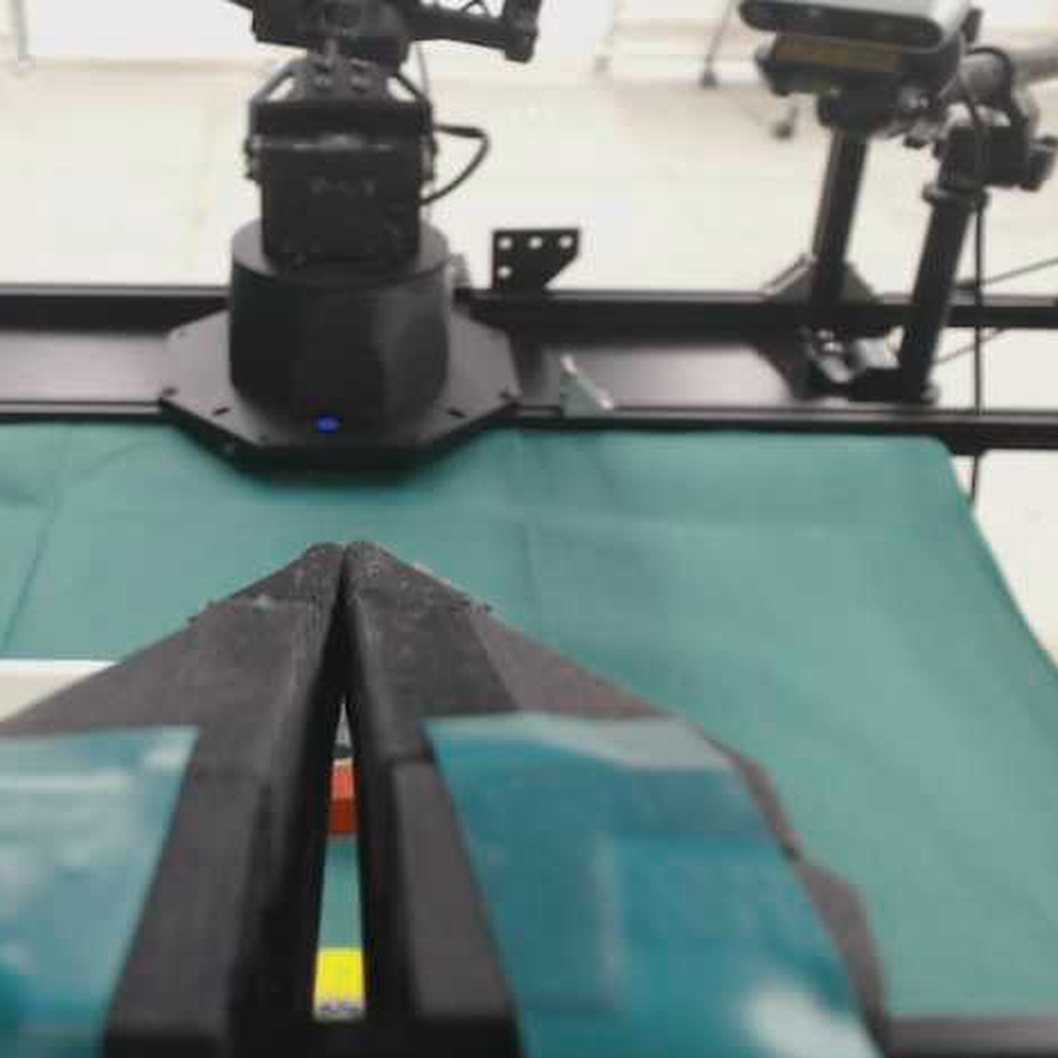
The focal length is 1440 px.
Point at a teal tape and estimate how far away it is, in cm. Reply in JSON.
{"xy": [666, 948], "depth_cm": 8.4}
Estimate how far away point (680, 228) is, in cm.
306.5
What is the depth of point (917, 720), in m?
0.612
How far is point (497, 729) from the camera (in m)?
0.104
